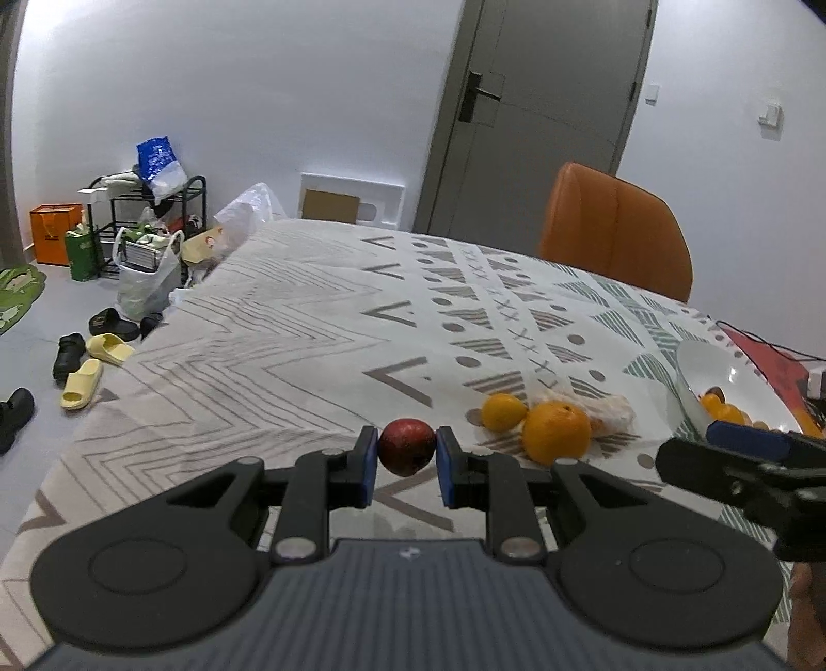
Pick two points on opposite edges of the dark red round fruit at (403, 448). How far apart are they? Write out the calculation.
True size: about 2.2 cm
Edges: (385, 467), (427, 425)
Apparent size = sqrt((427 - 385)^2 + (467 - 425)^2) = 59 px
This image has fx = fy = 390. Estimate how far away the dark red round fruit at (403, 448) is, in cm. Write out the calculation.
Depth = focal length * true size / apparent size = 390 * 2.2 / 59 = 14.5 cm
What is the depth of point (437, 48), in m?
1.23
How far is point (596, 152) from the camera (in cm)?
147.8
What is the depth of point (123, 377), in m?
0.19
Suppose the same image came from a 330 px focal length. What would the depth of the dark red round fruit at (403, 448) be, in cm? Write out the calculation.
Depth = focal length * true size / apparent size = 330 * 2.2 / 59 = 12.3 cm
